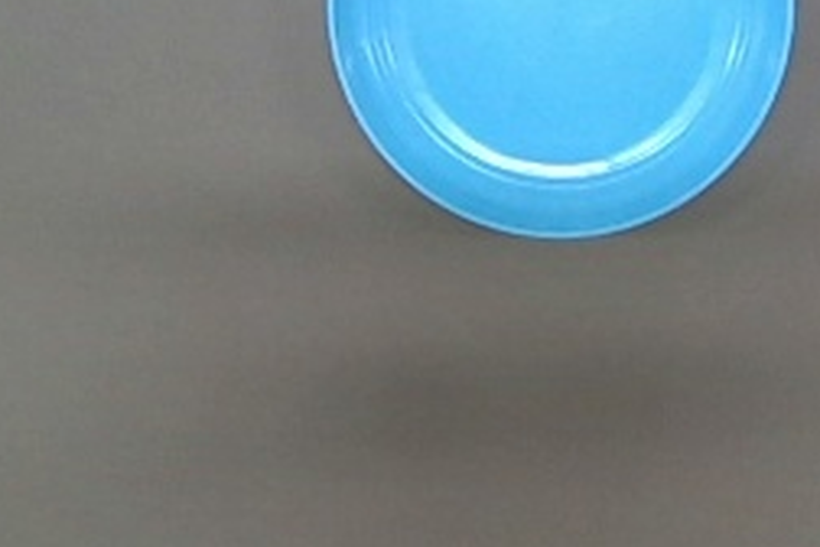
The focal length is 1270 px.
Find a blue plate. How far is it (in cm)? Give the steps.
Pixel: (561, 4)
Edges: (330, 4), (792, 4)
Apparent span = 792 - 330 = 462 px
Real span ≈ 19.6 cm
Distance = focal length · real span / apparent span = 1270 · 19.6 / 462 = 53.9 cm
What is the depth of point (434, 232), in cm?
57.6
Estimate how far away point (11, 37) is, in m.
0.562
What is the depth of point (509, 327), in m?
0.584
